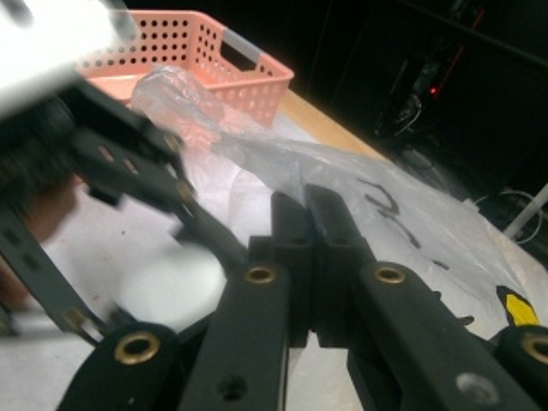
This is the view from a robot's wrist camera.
<question>What's the camera's distance to the spot at 338,341, in centimeters? Round it.</question>
<answer>8 centimeters</answer>
<question>Please tell me the depth of the spot at 192,24 as seen from the camera. (in centimeters) Round it.</question>
<answer>52 centimeters</answer>
<question>Please report the distance between the lens and the spot at 492,95. (in centimeters) Round it.</question>
<answer>159 centimeters</answer>
<question>So how far is the spot at 492,95 from the spot at 451,149, in centimeters? Round it.</question>
<answer>32 centimeters</answer>
<question>How far away does the spot at 451,149 sit from the point where this was shot, in centimeters? Round it.</question>
<answer>184 centimeters</answer>
